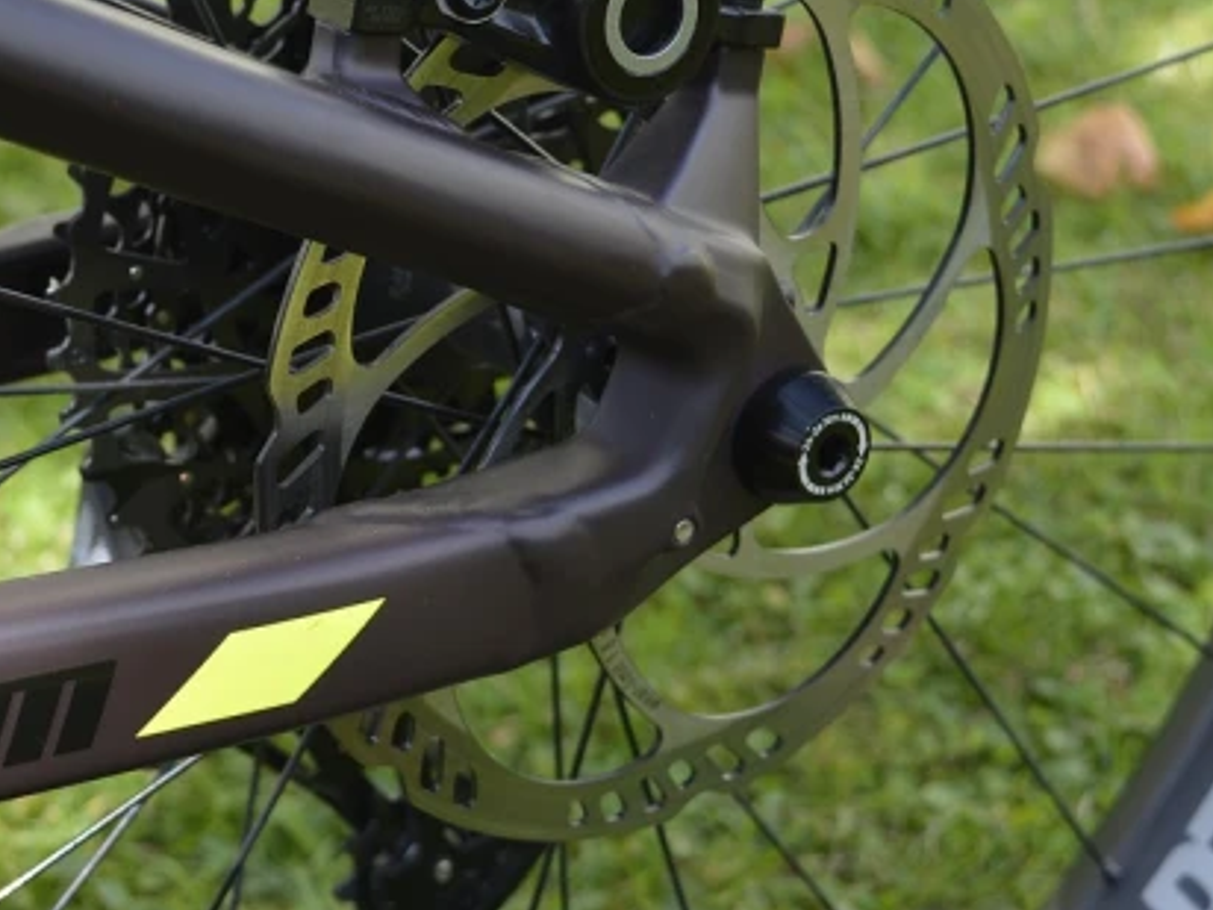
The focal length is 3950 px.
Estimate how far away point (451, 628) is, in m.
0.68
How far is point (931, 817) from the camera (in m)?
0.97
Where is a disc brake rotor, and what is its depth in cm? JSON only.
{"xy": [819, 284], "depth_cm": 74.7}
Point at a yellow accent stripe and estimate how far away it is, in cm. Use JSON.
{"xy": [263, 667], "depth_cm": 66.6}
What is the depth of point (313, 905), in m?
0.94
